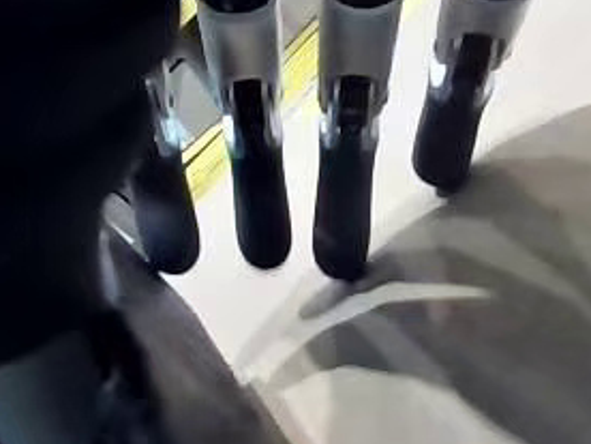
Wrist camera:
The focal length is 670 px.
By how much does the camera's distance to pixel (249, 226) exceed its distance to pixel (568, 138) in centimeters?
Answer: 3.5
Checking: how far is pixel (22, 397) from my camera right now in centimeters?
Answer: 8.6
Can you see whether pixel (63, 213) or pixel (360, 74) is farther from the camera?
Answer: pixel (360, 74)
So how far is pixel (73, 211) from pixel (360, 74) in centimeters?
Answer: 7.9
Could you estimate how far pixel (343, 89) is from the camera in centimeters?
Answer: 13.7
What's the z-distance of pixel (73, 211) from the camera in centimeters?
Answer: 7.0
